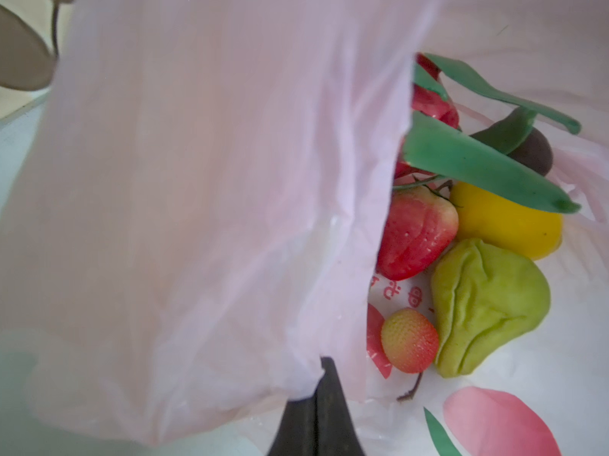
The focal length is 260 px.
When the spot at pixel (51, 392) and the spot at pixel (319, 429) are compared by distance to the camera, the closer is the spot at pixel (319, 429).
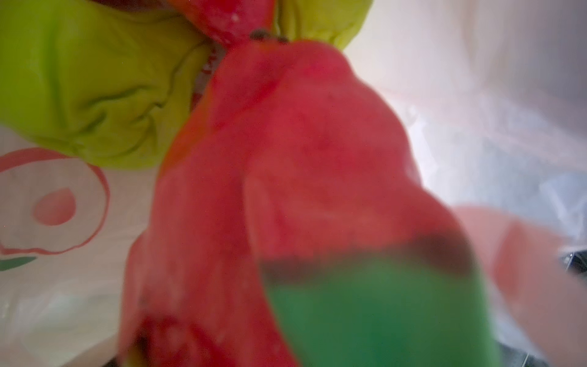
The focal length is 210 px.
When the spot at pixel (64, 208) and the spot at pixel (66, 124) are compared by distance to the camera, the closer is the spot at pixel (66, 124).
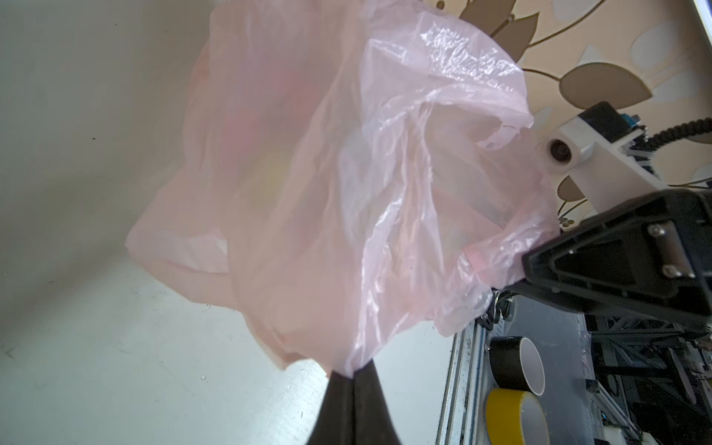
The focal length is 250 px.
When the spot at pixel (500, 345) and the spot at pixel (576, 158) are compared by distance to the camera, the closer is the spot at pixel (576, 158).
